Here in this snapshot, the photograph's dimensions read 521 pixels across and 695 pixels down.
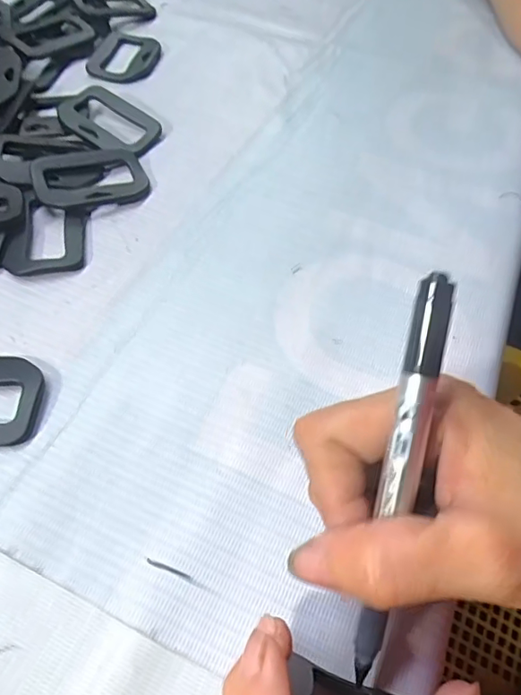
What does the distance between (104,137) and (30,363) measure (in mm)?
160

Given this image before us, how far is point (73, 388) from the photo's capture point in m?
0.235

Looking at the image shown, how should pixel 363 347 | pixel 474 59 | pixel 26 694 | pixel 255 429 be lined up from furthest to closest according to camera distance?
1. pixel 474 59
2. pixel 363 347
3. pixel 255 429
4. pixel 26 694

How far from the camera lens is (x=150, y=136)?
0.340 metres

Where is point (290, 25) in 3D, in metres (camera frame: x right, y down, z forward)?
(0.024, -0.256, 0.434)

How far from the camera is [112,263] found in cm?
27.8

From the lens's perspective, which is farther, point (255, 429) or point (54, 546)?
point (255, 429)

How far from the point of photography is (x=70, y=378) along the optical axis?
23.7cm

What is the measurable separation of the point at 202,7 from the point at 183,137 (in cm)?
17.6

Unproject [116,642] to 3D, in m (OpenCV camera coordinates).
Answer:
(-0.047, 0.096, 0.178)

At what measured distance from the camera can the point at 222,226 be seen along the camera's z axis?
0.291m

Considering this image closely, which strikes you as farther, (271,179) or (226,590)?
(271,179)

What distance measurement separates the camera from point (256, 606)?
0.187 meters

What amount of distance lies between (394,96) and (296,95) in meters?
0.066

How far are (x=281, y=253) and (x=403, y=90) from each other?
0.579ft

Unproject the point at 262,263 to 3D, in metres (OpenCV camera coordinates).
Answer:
(0.001, -0.042, 0.277)

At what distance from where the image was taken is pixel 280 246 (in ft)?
0.940

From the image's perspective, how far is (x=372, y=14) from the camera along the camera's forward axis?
43.3 centimetres

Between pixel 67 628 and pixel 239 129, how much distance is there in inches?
11.33

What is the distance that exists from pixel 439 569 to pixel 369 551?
0.017m

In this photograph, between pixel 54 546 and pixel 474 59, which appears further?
pixel 474 59

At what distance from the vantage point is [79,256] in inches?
10.89

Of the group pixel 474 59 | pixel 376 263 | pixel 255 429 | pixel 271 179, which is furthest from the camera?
pixel 474 59
